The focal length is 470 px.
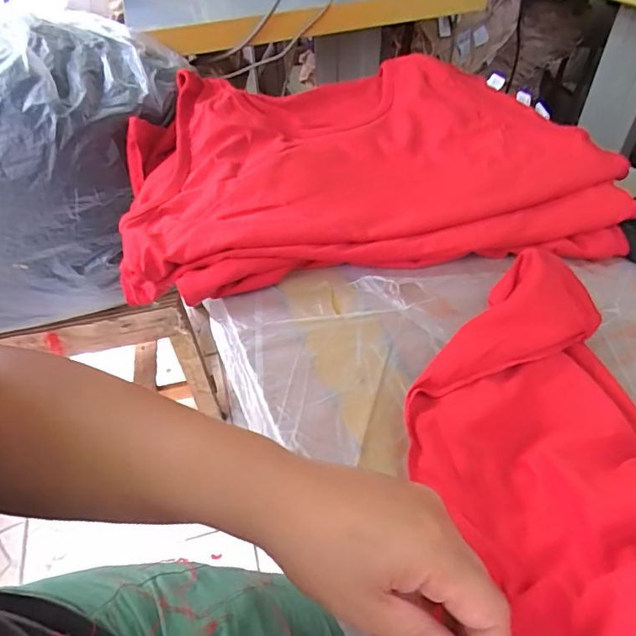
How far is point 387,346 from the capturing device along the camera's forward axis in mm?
390

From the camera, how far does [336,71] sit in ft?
2.942

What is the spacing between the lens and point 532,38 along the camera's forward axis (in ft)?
3.727

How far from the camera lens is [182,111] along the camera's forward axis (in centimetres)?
57.6

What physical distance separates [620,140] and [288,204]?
2.697 ft

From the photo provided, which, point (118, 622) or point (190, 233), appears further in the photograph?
point (190, 233)

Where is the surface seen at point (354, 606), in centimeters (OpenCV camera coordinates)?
(1.5, 12.0, 19.6)

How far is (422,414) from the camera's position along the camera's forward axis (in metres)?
0.321

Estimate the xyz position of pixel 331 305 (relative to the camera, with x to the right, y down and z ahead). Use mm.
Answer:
(12, -11, 424)

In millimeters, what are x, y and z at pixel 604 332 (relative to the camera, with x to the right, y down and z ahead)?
(239, 12, 392)

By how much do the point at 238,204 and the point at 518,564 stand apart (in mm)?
381

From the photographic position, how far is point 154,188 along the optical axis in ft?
1.694

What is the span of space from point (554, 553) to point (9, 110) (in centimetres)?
61.9

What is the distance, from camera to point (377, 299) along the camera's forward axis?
1.381 feet

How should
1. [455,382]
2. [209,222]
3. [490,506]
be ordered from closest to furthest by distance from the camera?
1. [490,506]
2. [455,382]
3. [209,222]

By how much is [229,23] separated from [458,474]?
640 mm

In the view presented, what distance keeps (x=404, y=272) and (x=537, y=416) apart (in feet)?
0.609

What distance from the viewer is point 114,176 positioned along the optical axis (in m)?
0.564

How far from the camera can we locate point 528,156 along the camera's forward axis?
19.61 inches

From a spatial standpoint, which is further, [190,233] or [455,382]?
[190,233]

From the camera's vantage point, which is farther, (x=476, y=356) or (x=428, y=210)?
(x=428, y=210)

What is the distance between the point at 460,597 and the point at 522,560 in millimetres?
103

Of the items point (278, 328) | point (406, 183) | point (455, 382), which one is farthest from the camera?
point (406, 183)
